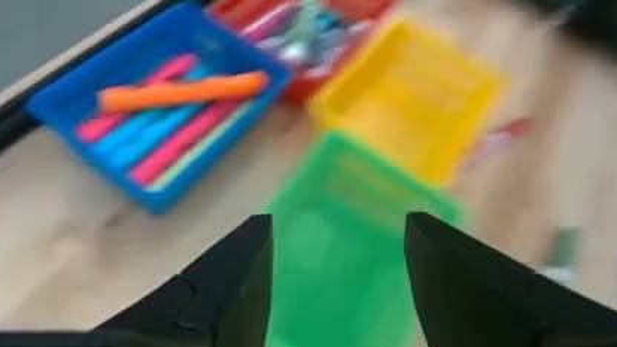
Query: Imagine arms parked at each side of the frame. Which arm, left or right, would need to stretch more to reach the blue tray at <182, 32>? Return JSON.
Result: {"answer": "right"}
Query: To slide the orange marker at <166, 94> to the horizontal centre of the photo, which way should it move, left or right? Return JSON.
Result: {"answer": "right"}
